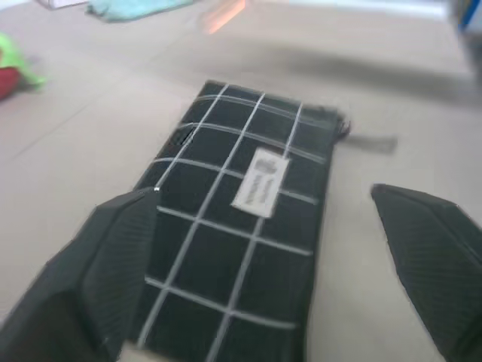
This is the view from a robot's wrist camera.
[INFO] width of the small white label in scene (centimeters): 2.4
